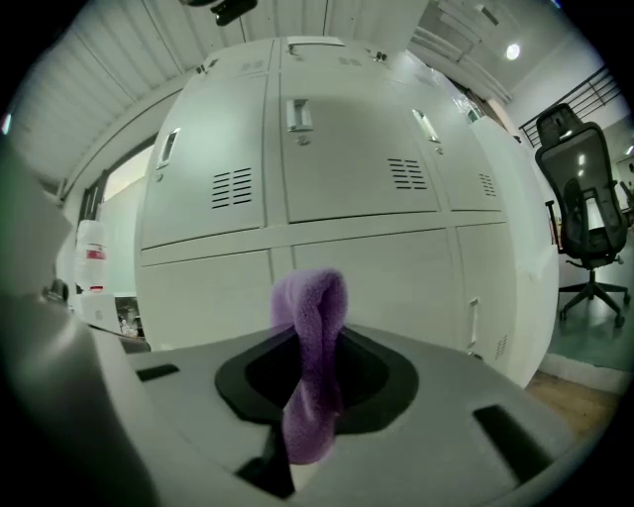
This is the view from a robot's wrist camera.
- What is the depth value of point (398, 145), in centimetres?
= 23.1
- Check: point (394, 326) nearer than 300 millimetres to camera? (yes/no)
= yes
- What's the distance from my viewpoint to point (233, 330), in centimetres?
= 18.1
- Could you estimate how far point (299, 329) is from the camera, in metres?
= 0.085
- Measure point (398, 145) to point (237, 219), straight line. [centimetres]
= 31.2
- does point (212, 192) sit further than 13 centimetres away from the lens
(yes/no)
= yes
